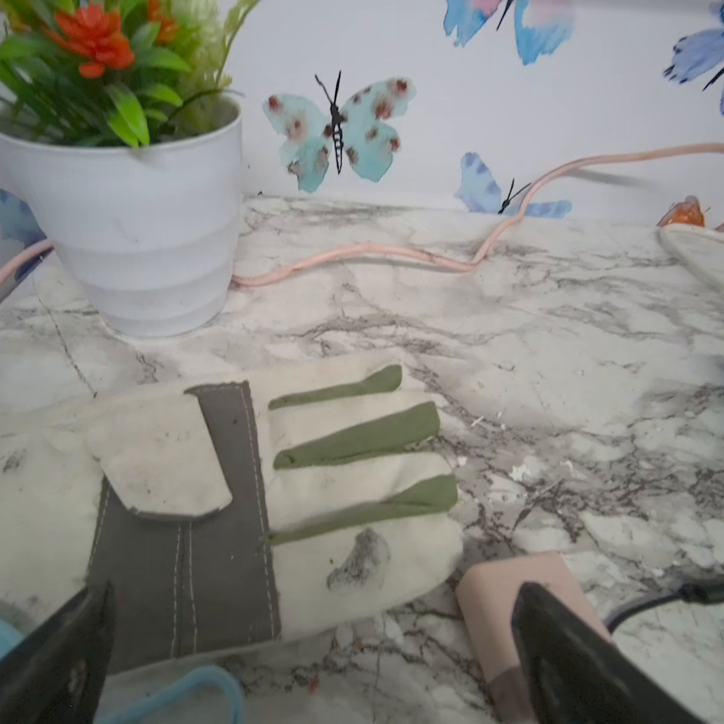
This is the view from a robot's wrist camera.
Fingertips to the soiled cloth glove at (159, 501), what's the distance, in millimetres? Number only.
110
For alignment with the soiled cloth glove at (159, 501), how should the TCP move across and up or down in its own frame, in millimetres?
66 left, 45 down
